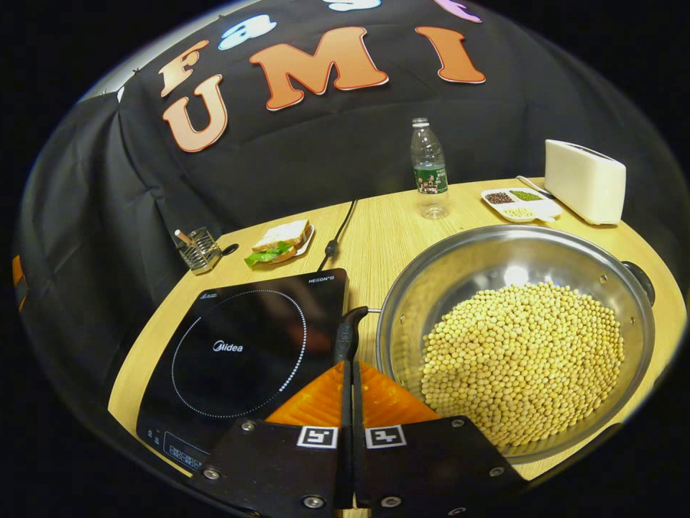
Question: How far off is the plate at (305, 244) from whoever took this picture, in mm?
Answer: 435 millimetres

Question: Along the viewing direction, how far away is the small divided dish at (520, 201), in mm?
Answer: 351 millimetres

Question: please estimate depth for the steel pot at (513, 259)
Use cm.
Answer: 21.9 centimetres

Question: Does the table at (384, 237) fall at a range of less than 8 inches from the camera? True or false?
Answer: false

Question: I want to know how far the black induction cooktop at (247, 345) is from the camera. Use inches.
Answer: 8.2 inches

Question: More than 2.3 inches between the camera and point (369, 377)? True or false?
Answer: true

